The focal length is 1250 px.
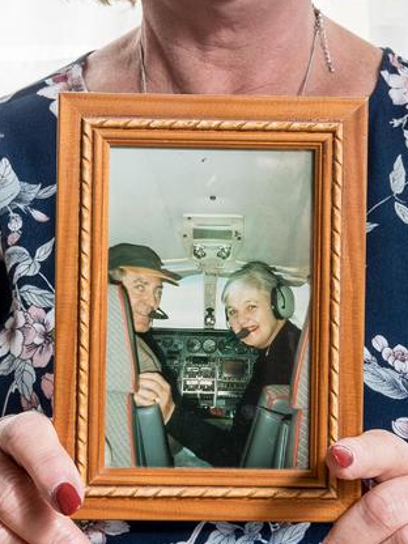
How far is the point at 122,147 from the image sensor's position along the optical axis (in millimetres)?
788

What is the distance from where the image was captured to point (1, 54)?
6.85 ft

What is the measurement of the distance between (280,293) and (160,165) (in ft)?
0.36

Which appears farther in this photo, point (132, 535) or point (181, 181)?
point (132, 535)

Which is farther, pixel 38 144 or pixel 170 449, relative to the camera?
pixel 38 144

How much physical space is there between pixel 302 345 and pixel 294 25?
456 millimetres

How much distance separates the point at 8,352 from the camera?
43.8 inches

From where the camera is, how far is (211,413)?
0.79 meters

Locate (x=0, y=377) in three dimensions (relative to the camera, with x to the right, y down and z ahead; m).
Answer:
(-0.18, 0.09, 1.11)

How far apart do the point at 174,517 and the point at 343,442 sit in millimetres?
121

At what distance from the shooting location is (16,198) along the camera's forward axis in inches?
45.4

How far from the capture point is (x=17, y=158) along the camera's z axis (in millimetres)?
1172

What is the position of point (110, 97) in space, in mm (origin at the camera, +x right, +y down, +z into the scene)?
(-59, -110, 782)

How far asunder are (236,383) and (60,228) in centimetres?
15

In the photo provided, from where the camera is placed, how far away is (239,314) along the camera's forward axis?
792 mm

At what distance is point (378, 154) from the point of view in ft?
3.72

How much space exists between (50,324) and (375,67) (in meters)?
0.40

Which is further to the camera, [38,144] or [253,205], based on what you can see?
[38,144]

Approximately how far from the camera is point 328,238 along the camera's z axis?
30.9 inches

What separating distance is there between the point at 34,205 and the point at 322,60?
308 mm

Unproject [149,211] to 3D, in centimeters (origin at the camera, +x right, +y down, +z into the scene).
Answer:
(-3, -4, 79)
